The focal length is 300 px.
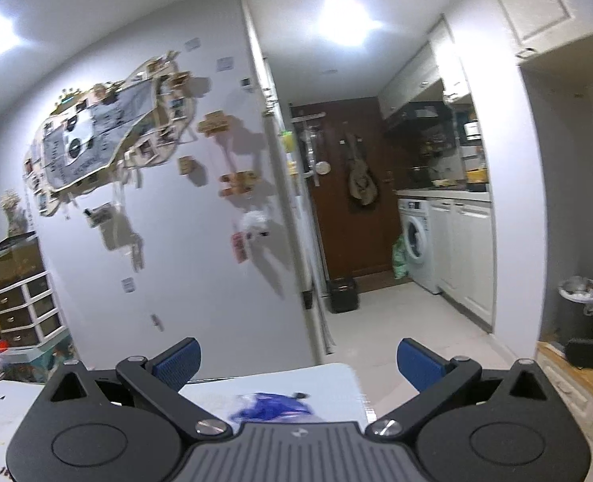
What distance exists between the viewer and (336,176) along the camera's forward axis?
301.3 centimetres

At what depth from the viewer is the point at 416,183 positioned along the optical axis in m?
2.667

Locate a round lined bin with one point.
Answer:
(579,311)

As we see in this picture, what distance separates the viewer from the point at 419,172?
2.607 meters

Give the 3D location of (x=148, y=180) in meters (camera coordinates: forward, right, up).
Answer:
(0.975, -0.535, 0.232)

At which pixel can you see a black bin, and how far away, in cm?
(343,295), 246.8 cm

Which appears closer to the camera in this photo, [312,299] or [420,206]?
[312,299]

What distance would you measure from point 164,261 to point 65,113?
0.832m

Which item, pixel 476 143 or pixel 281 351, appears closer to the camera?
pixel 281 351

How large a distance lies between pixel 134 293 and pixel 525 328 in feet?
5.887

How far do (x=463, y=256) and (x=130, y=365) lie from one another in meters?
2.059

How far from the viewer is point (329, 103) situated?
290.6 centimetres

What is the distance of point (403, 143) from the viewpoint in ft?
9.738

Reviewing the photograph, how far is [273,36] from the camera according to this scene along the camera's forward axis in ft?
4.520

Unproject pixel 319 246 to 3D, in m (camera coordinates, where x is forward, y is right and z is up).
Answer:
(2.988, 0.232, -0.058)

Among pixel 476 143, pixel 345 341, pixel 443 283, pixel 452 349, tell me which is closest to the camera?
pixel 476 143

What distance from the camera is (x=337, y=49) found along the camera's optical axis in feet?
5.467

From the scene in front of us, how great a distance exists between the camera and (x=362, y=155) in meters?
2.987

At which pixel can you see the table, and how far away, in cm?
(339, 383), 45.3 cm

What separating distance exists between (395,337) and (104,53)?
232.3cm
